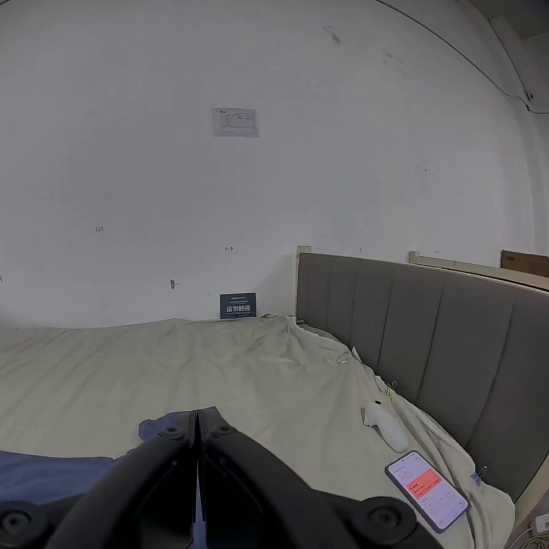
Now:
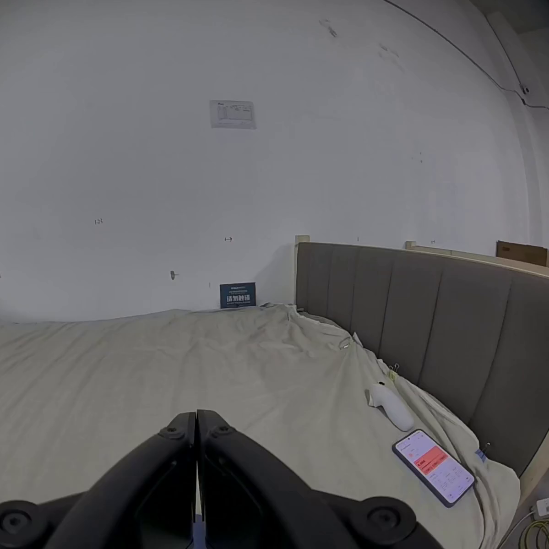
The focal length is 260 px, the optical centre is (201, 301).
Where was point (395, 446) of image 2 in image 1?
[388, 468]
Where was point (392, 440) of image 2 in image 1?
[385, 461]
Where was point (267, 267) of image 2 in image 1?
[268, 278]
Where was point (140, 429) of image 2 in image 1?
[130, 442]
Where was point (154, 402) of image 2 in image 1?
[145, 415]
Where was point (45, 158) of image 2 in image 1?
[47, 164]
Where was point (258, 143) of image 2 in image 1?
[260, 152]
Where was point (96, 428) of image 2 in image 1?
[87, 439]
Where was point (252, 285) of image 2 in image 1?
[253, 296]
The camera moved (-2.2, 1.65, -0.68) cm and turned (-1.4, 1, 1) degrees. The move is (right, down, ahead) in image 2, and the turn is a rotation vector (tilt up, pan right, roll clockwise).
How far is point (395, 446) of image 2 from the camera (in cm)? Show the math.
Same point in image 1: (388, 468)
Lens distortion: too large to triangulate
Depth: about 31.5 cm
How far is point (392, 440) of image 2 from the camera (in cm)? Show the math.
Same point in image 1: (385, 461)
Lens distortion: too large to triangulate
Depth: about 33.6 cm
